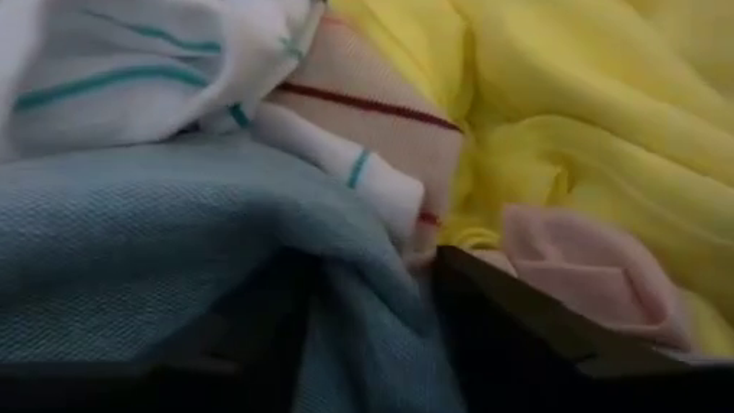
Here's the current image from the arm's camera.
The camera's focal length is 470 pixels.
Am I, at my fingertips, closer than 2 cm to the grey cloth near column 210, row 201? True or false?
False
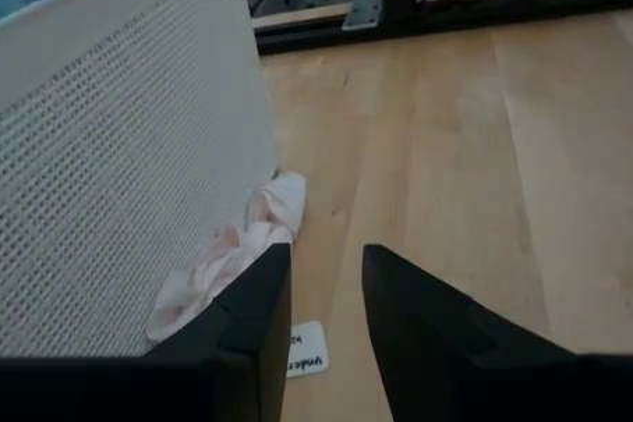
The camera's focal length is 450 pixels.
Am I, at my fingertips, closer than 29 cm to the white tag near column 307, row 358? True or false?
True
